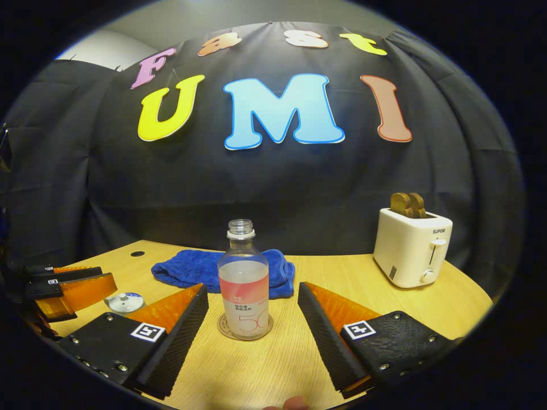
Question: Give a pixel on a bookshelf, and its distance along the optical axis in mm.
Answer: I can't answer that: there isn't a bookshelf in the photo.

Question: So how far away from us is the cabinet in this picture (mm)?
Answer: The camera can't see the cabinet from here.

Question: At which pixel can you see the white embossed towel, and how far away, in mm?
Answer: I can't answer that: there isn't a white embossed towel in the photo.

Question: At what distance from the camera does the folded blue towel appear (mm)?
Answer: That's 359 mm.

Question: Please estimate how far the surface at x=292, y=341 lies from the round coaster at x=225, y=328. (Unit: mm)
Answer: Best guess: 103 mm.

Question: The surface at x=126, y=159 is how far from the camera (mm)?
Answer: About 586 mm from the camera.

